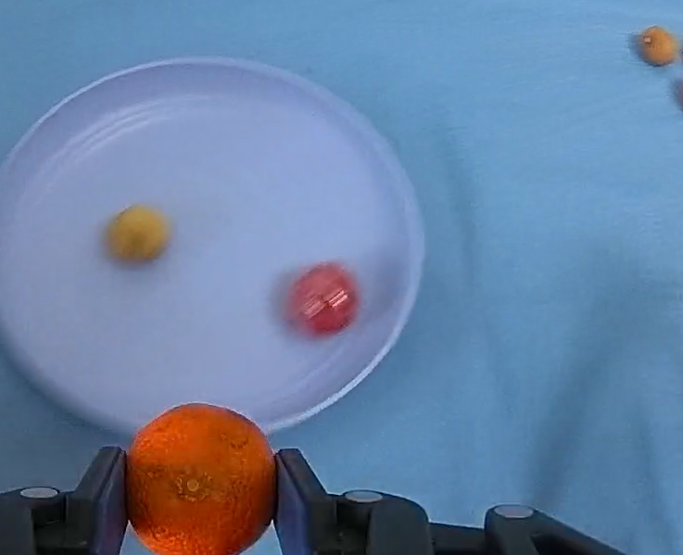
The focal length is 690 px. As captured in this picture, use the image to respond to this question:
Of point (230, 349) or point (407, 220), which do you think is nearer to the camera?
point (230, 349)

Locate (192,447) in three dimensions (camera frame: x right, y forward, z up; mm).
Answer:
(-29, 130, -33)

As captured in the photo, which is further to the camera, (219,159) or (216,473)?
(219,159)

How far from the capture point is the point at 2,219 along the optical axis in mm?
291

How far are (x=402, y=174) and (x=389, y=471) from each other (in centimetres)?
13.9

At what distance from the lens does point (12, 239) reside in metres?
0.292

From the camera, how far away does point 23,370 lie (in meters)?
0.277

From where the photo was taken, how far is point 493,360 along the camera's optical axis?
32.5cm

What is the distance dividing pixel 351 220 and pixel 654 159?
21.6 cm

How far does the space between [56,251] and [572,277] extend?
26.2cm

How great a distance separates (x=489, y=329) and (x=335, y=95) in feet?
0.514

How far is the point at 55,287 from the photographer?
0.967 feet

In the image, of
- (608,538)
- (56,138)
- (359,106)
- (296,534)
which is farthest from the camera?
(359,106)

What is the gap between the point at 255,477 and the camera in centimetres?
13.1

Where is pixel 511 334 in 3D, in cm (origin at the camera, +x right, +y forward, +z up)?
(8.4, 33.3, -2.7)

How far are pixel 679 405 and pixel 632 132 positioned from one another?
178 mm

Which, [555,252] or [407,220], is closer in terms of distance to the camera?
[407,220]

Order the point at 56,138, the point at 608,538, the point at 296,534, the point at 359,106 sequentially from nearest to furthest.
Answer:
the point at 296,534 → the point at 608,538 → the point at 56,138 → the point at 359,106

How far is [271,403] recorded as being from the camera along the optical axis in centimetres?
28.9

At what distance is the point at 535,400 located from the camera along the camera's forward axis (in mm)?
319

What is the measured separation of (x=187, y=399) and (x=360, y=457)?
0.258ft

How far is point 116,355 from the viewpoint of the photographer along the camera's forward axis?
11.38 inches

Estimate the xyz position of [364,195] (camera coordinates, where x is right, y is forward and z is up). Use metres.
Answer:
(0.012, 0.339, 0.040)
